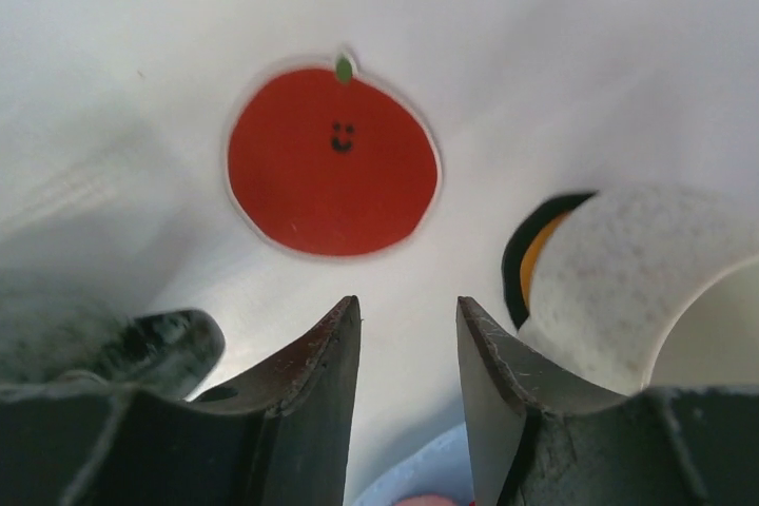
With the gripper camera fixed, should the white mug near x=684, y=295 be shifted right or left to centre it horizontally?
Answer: left
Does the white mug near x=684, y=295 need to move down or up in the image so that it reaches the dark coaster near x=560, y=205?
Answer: up
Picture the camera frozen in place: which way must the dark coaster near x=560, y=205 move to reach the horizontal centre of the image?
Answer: left
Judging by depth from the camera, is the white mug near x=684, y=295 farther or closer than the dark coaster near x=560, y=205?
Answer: closer
